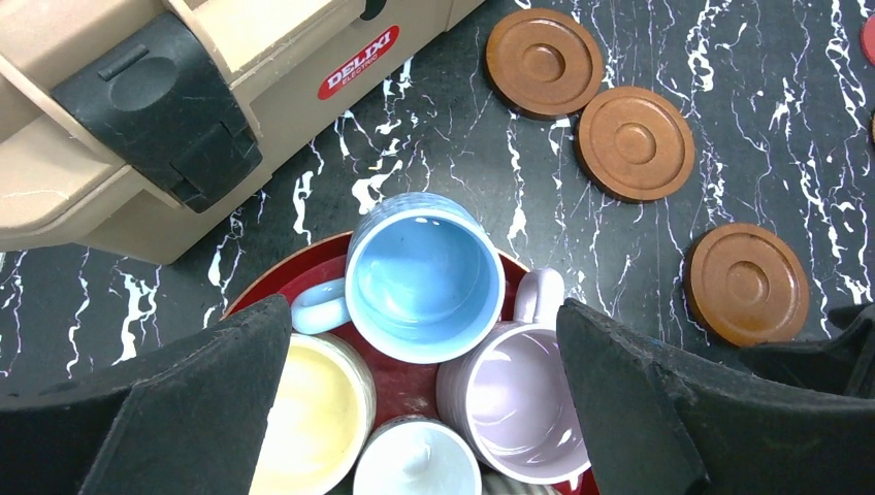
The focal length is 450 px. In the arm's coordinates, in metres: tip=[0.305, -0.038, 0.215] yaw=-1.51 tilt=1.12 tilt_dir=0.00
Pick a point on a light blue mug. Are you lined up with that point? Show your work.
Light blue mug: pixel (417, 294)
Going straight down, the gripper lands at: (397, 330)
Offset right in the image ≈ 0.015 m
Offset up in the image ≈ 0.028 m
Image right, in the arm's axes = (cos(yaw), sin(yaw)) = (cos(-1.51), sin(-1.51)) = (0.061, -0.998)
Image up, in the arm's axes = (-sin(yaw), cos(yaw)) = (0.998, 0.061)
Move = offset right × image right + offset up × image up = 0.015 × (0.061, -0.998) + 0.028 × (0.998, 0.061) = (0.029, -0.013) m
New position = tip + move = (0.305, -0.038) + (0.029, -0.013) = (0.334, -0.051) m
Distance to move = √(0.029² + (-0.013)²) = 0.032 m
Lined up (within 0.02 m)? 0.032 ≥ 0.02, so no
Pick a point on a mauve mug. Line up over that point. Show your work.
Mauve mug: pixel (506, 404)
Going straight down, the gripper lands at: (397, 330)
Offset right in the image ≈ 0.081 m
Offset up in the image ≈ -0.049 m
Image right, in the arm's axes = (cos(yaw), sin(yaw)) = (cos(-1.51), sin(-1.51)) = (0.061, -0.998)
Image up, in the arm's axes = (-sin(yaw), cos(yaw)) = (0.998, 0.061)
Move = offset right × image right + offset up × image up = 0.081 × (0.061, -0.998) + (-0.049) × (0.998, 0.061) = (-0.044, -0.084) m
New position = tip + move = (0.305, -0.038) + (-0.044, -0.084) = (0.261, -0.122) m
Distance to move = √((-0.044)² + (-0.084)²) = 0.095 m
Lined up already (within 0.02 m)? 0.095 ≥ 0.02, so no
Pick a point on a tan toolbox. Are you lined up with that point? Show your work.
Tan toolbox: pixel (168, 95)
Going straight down, the gripper lands at: (397, 330)
Offset right in the image ≈ -0.095 m
Offset up in the image ≈ 0.075 m
Image right, in the arm's axes = (cos(yaw), sin(yaw)) = (cos(-1.51), sin(-1.51)) = (0.061, -0.998)
Image up, in the arm's axes = (-sin(yaw), cos(yaw)) = (0.998, 0.061)
Move = offset right × image right + offset up × image up = -0.095 × (0.061, -0.998) + 0.075 × (0.998, 0.061) = (0.069, 0.099) m
New position = tip + move = (0.305, -0.038) + (0.069, 0.099) = (0.374, 0.061) m
Distance to move = √(0.069² + 0.099²) = 0.121 m
Lined up (within 0.02 m)? 0.121 ≥ 0.02, so no
